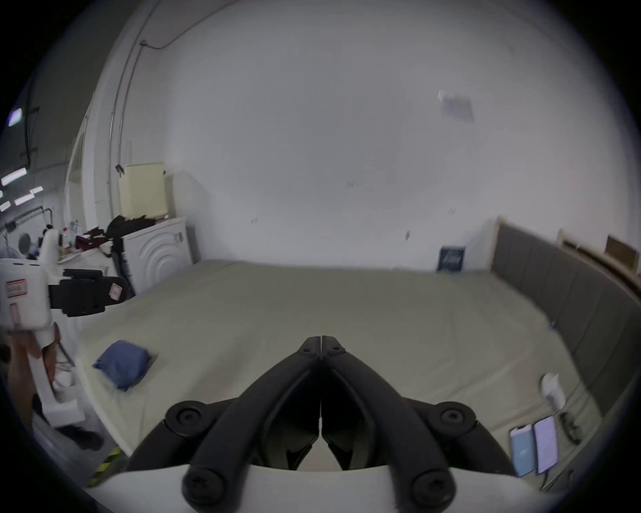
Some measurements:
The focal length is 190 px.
Farther one, the spot at pixel (249, 198) or the spot at pixel (438, 253)?
A: the spot at pixel (249, 198)
B: the spot at pixel (438, 253)
A
Need the closer of the spot at pixel (396, 340) and the spot at pixel (260, 136) to the camera.
A: the spot at pixel (260, 136)
B: the spot at pixel (396, 340)
B
Distance of the spot at pixel (363, 206) from the lens?
A: 1.050 metres
B: 2.111 metres
A
